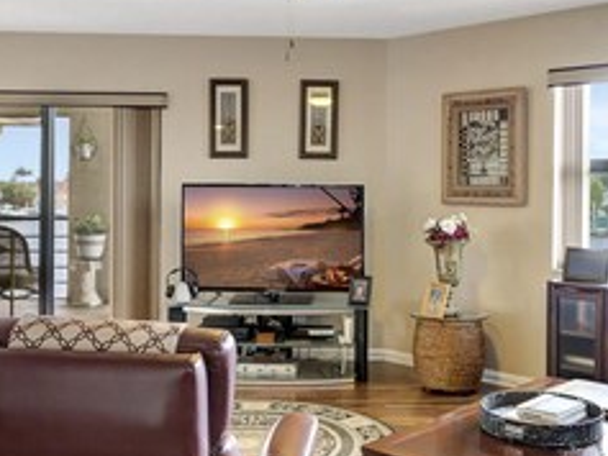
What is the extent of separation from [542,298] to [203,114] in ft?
8.80

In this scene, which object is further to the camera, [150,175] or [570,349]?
[150,175]

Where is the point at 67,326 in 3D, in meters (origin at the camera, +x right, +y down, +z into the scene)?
(-0.52, 0.22, 1.78)

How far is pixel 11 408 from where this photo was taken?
1.63m

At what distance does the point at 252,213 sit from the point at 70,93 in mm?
1630

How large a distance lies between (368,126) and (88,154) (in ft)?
6.90

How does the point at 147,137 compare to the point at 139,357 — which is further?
the point at 147,137

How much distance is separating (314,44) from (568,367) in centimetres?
283

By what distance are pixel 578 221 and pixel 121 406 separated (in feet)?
11.9

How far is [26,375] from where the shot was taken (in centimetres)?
161

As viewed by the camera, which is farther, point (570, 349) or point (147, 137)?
point (147, 137)

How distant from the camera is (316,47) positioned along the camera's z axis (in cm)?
545

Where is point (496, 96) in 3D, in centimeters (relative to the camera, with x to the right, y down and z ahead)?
(125, -86, 477)

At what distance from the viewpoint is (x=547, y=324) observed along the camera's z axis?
4.25 meters

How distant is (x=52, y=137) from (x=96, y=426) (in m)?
4.52

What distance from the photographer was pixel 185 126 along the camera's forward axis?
5545mm

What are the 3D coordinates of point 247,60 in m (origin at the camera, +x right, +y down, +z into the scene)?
(-0.39, -1.23, 5.49)

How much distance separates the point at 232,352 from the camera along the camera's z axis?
1.73m

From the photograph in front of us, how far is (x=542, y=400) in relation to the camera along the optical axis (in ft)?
8.79

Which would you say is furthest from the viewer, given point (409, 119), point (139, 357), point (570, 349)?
point (409, 119)

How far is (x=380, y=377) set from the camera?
16.8 feet

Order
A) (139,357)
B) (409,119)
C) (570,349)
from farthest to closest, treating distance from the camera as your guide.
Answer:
(409,119) → (570,349) → (139,357)

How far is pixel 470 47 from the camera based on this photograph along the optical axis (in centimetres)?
495
